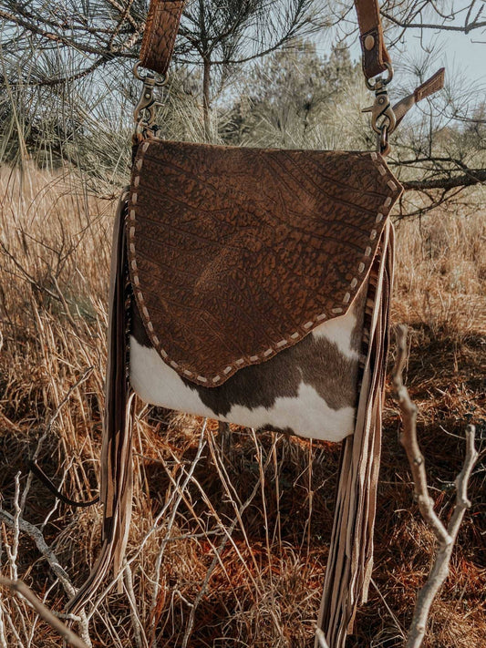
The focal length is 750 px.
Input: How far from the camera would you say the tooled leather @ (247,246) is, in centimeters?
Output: About 70.8 cm.
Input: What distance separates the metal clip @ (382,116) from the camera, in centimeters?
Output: About 67.2 cm.
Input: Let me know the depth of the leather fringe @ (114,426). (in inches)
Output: About 32.7 in.
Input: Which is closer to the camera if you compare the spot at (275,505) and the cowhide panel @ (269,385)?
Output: The cowhide panel @ (269,385).
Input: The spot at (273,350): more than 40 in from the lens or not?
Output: No.
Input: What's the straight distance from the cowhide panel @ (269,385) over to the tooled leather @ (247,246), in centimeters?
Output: About 13.7 cm.
